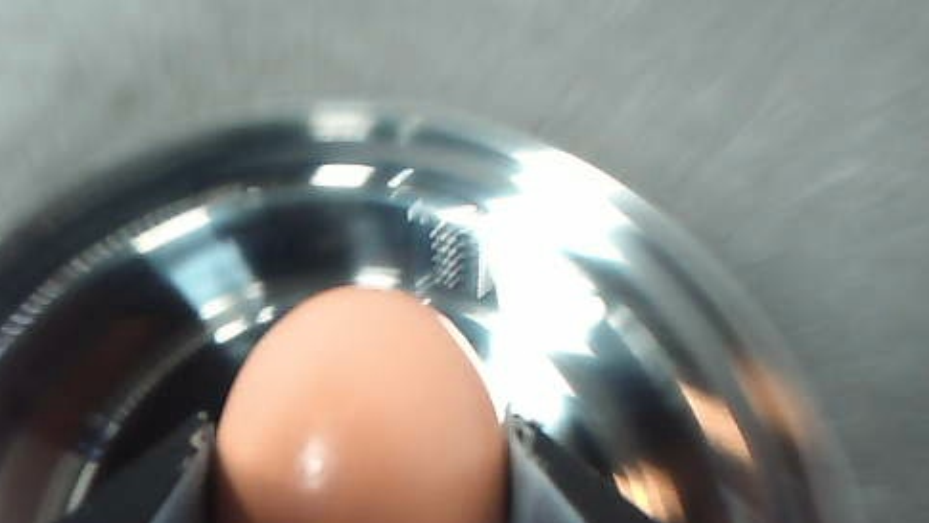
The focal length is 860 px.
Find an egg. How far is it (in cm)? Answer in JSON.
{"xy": [361, 502], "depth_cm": 10.3}
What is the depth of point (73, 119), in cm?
41.3
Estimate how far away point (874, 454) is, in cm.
31.6
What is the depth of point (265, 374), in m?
0.116
